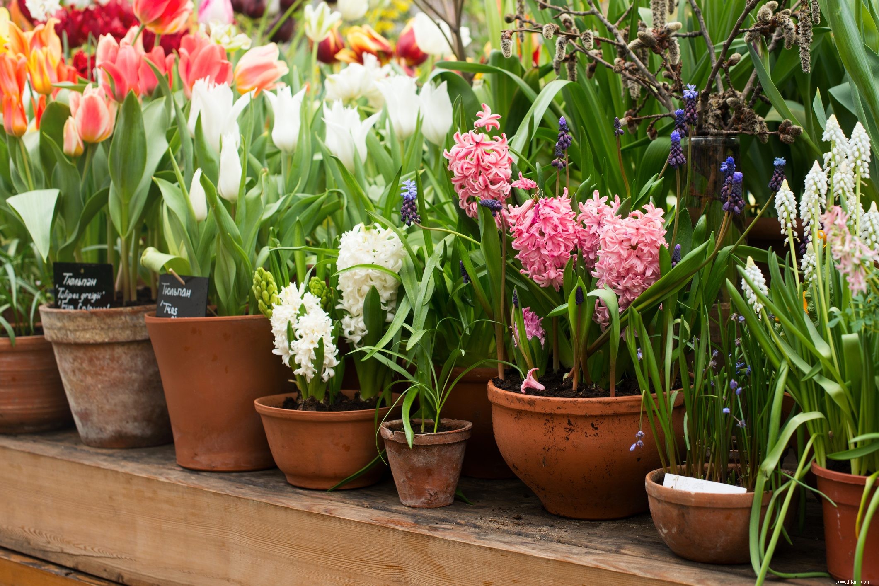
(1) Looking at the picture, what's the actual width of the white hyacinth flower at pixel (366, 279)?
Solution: Approx. 0.09 m
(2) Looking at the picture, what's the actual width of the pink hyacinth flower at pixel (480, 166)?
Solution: Approx. 0.08 m
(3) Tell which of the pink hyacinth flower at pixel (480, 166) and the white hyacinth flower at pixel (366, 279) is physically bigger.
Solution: The white hyacinth flower
